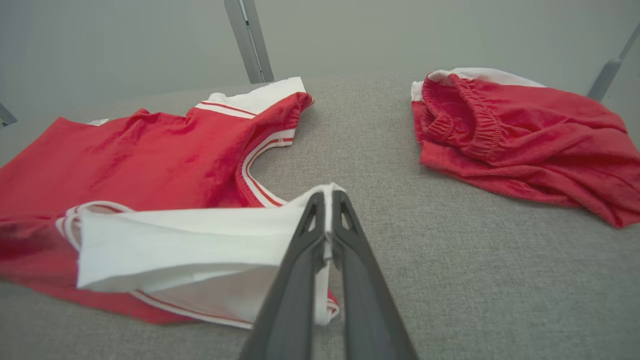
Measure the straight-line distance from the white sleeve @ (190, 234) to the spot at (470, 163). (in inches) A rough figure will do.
8
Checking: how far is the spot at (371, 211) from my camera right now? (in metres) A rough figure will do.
0.20
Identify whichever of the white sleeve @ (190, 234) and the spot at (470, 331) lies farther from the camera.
spot at (470, 331)
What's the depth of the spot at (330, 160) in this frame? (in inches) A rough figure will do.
9
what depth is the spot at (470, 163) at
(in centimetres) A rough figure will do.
20
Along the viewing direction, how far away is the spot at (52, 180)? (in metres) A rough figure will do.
0.26
